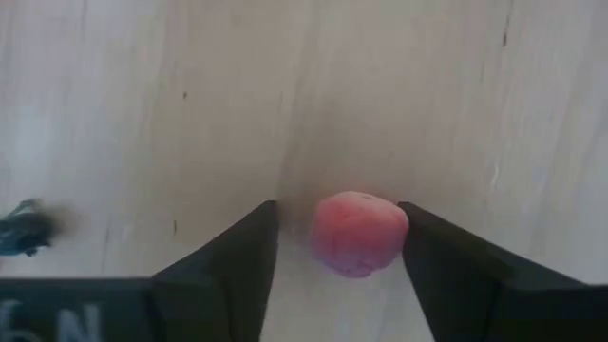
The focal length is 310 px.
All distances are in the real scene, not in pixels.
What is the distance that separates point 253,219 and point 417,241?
4.7cm

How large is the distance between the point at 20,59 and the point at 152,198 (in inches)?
2.40

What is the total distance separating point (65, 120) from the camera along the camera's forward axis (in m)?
0.101

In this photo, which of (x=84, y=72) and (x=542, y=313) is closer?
(x=542, y=313)

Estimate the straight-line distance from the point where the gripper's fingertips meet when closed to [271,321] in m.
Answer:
0.042

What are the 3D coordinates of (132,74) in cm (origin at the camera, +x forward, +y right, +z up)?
(10.0, -5.6, 3.2)

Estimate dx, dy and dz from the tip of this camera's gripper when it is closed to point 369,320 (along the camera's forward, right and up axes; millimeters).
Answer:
(0, 13, -35)

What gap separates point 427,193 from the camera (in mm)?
106

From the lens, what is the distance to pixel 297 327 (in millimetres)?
109

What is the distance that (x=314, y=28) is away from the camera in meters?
0.100

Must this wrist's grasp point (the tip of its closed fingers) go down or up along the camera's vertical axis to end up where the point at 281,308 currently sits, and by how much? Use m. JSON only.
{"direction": "down", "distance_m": 0.030}

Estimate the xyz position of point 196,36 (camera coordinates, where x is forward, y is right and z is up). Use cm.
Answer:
(9.9, -3.5, 4.4)

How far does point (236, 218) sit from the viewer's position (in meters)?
0.106

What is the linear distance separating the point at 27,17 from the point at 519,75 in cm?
16.2

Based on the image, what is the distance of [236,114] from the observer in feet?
0.335

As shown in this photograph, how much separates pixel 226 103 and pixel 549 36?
110mm

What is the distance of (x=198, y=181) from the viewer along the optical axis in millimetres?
104

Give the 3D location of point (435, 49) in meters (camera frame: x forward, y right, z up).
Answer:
(0.101, 0.043, 0.040)

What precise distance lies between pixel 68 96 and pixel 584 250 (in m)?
0.186

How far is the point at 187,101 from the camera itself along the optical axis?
0.333ft

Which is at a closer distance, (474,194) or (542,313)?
(542,313)

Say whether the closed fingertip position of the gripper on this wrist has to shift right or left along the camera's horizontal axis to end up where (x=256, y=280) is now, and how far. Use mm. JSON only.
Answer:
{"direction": "left", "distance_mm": 25}

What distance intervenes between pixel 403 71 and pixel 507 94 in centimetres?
3.7

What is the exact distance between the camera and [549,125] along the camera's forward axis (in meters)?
0.104
